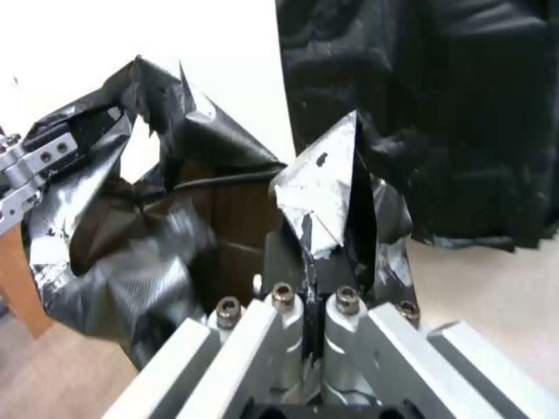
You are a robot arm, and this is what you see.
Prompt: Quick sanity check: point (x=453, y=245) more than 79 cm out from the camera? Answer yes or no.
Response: no

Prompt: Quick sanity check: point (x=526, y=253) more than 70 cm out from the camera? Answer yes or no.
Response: no

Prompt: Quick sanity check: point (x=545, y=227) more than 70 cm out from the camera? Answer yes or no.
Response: no

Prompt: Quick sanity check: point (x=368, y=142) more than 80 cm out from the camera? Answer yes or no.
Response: no

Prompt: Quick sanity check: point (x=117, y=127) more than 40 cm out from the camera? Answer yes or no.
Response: no

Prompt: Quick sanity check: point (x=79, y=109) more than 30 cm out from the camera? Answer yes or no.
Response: no

